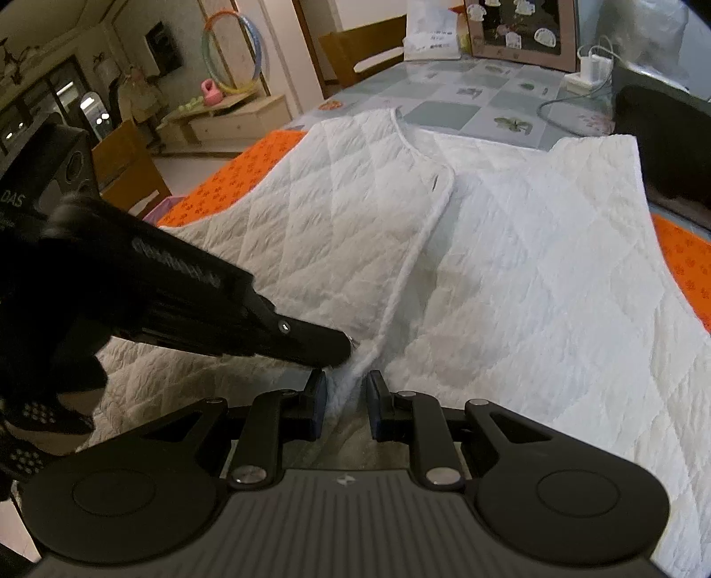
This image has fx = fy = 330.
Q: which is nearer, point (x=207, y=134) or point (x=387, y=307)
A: point (x=387, y=307)
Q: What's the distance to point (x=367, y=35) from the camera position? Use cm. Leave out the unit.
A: 62.7
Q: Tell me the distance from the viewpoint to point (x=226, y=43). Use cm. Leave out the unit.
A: 226.5
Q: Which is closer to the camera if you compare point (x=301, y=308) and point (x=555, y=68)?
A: point (x=301, y=308)
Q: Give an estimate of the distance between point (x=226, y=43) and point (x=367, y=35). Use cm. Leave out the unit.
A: 264.2
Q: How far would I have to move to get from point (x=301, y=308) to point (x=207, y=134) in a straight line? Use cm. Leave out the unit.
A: 353.5
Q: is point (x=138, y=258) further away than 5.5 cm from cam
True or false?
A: true
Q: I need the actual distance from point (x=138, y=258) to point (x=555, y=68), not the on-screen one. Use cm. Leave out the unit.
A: 84.4
